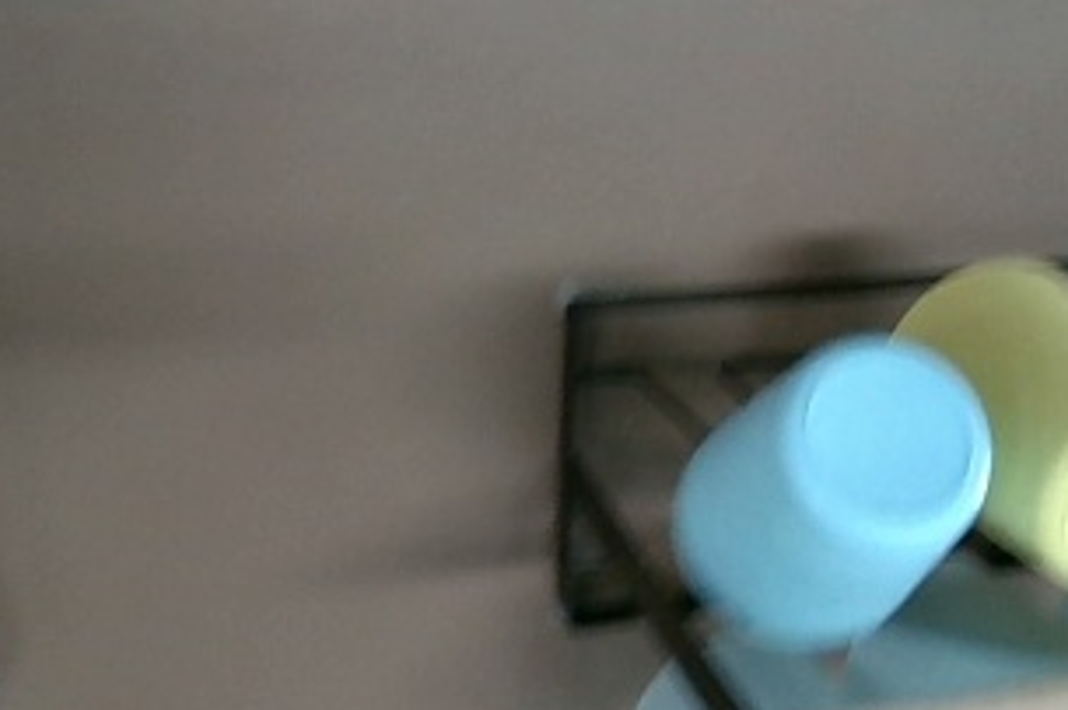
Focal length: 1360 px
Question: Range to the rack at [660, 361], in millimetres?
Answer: 499 millimetres or so.

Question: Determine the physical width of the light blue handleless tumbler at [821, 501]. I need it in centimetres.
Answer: About 6.5 centimetres, judging by the image.

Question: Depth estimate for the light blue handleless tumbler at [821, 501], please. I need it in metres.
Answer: Around 0.344 metres.

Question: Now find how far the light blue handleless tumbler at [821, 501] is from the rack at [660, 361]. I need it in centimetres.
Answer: Somewhere around 15.8 centimetres.

